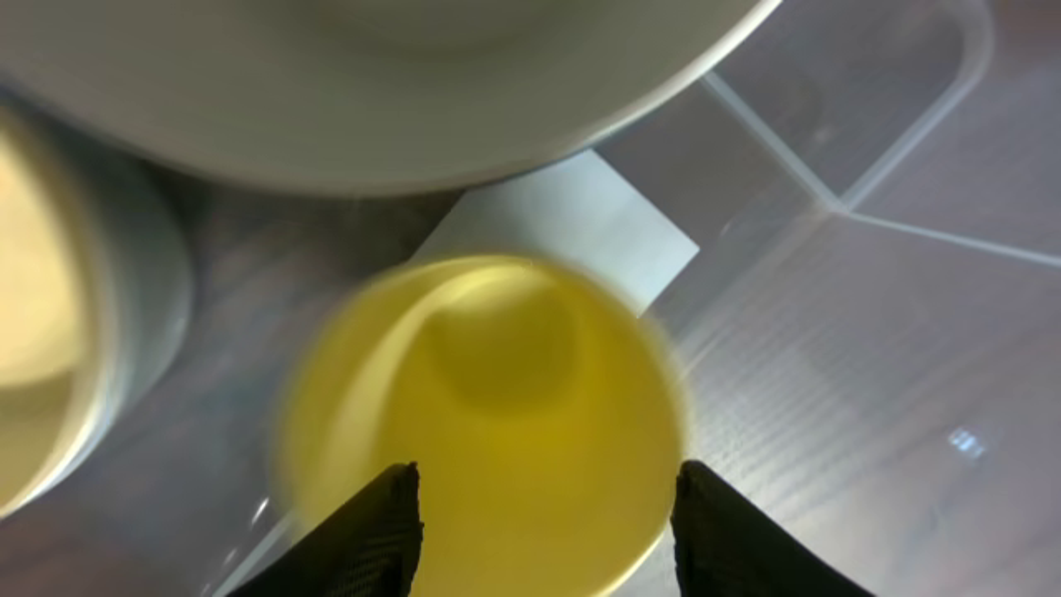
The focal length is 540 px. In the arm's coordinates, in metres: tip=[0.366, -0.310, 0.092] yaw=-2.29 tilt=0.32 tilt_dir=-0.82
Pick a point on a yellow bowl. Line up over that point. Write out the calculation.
Yellow bowl: at (488, 373)
Going straight down, the gripper lands at: (523, 373)
Gap right in the image ≈ -0.011 m
Gap up in the image ≈ -0.001 m
Image right, in the arm's axes = (cos(yaw), sin(yaw)) = (cos(-2.29), sin(-2.29)) = (-0.659, -0.752)
Image up, in the arm's axes = (-sin(yaw), cos(yaw)) = (0.752, -0.659)
Move = gap right * image right + gap up * image up = -0.011 * (-0.659, -0.752) + (-0.001) * (0.752, -0.659) = (0.006, 0.009) m
Goal = tip + move = (0.366, -0.310) + (0.006, 0.009) = (0.372, -0.301) m
Length of the move = sqrt(0.006^2 + 0.009^2) = 0.011 m
Already lined up (within 0.02 m)? 0.011 < 0.02, so yes
